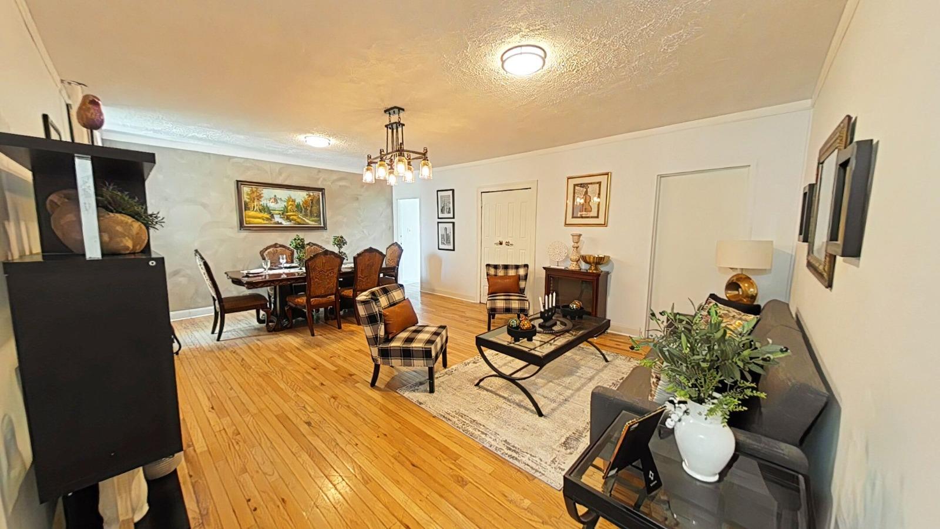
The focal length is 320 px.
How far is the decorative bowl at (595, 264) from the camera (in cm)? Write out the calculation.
Opposite edges: (581, 258), (610, 259)
True span ≈ 37.3 cm
Span in pixels = √((610 - 581)² + (259 - 258)²) = 29 px
Distance = focal length × true span / span in pixels = 320 × 37.3 / 29 = 411.6 cm
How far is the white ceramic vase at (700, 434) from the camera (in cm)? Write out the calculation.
Opposite edges: (673, 397), (707, 483)
True span ≈ 30.0 cm
Span in pixels = √((707 - 673)² + (483 - 397)²) = 92 px
Distance = focal length × true span / span in pixels = 320 × 30.0 / 92 = 104.3 cm
